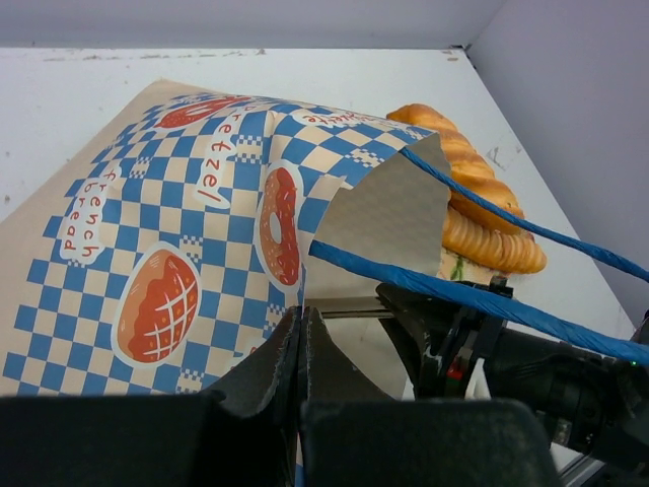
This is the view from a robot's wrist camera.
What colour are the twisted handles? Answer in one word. Blue
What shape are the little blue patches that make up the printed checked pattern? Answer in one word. Square
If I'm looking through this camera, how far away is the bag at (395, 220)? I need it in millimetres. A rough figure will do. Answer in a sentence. The bag at (395, 220) lies at roughly 247 mm from the camera.
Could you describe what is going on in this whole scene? A black gripper is close to a paper bag with blue twisted handles, which is lying on a white surface and is printed with a checked pattern and pictures of baked goods. A golden-brown, bread-like item is partly hidden behind the bag. Another black gripper-like device reaches in from the right.
